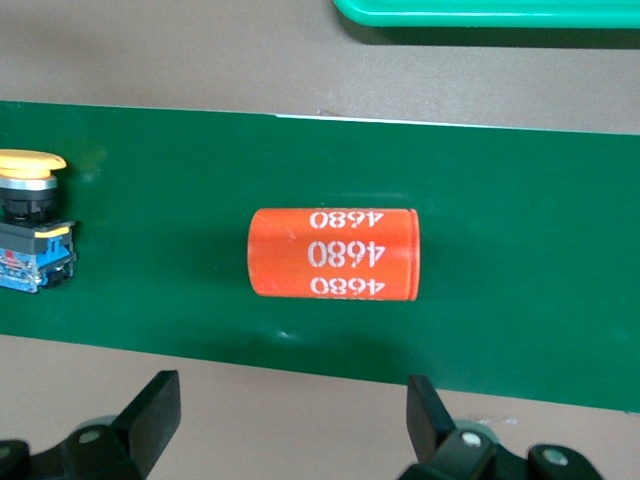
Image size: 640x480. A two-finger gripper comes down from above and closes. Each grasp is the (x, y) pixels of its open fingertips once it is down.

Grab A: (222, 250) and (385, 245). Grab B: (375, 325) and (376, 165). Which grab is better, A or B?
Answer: B

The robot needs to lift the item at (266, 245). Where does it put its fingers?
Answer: [[336, 183], [336, 307]]

